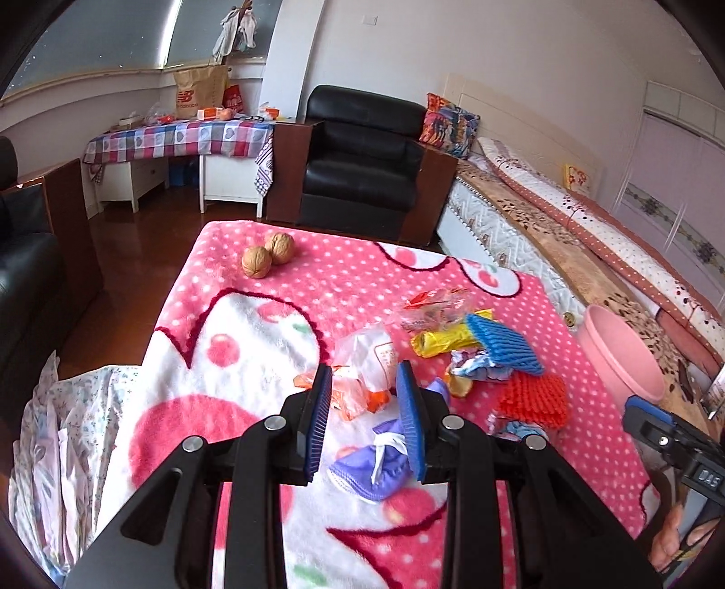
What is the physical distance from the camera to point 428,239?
4.865 feet

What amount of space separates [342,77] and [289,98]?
381 mm

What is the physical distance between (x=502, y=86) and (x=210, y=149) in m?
1.951

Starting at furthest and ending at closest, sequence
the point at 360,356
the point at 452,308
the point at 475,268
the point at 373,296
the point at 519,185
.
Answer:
the point at 519,185 > the point at 475,268 > the point at 373,296 > the point at 452,308 > the point at 360,356

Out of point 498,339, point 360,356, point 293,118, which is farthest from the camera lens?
point 293,118

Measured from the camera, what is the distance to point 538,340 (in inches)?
12.25

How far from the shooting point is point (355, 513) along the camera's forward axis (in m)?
0.132

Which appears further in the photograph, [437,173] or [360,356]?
[437,173]

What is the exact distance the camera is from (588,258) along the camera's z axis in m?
0.655

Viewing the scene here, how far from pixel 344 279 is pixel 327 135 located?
1.511 m

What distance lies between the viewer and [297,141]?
1110 mm

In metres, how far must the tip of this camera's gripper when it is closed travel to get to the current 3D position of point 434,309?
0.112

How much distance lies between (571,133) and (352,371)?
2.631 meters

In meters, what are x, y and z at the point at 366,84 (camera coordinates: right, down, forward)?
(0.020, -1.439, 1.466)

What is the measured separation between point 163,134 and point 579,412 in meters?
1.783

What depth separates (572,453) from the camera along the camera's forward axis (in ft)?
0.595

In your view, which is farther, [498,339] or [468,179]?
[468,179]

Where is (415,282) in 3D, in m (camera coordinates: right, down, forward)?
(0.064, -0.020, 0.338)

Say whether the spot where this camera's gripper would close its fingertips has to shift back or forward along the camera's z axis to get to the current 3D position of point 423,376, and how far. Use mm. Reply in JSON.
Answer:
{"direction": "forward", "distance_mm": 100}

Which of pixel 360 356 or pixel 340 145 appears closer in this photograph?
pixel 360 356

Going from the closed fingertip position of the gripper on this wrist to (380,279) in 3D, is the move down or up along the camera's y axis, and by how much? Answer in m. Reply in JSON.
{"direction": "up", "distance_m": 0.057}

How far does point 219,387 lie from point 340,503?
11.6cm

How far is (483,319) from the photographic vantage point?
228mm

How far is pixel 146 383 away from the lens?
0.151 metres

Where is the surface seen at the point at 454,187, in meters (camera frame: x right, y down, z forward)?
(0.465, -0.571, 1.305)

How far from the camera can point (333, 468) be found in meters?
0.137

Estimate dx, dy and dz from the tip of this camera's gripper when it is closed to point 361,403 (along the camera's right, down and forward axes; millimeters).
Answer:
(-1, 29, 33)
